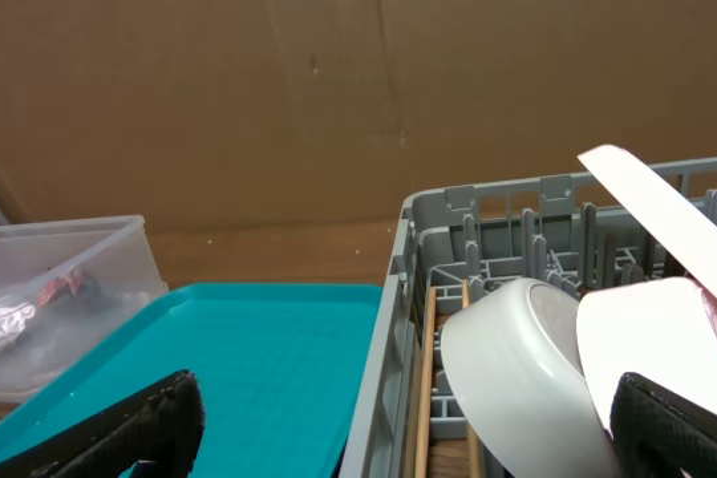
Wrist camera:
1. Work out how far the gripper fingertips are from the teal tray near <268, 339>. Tell me briefly.
About 36.1 centimeters straight-line.
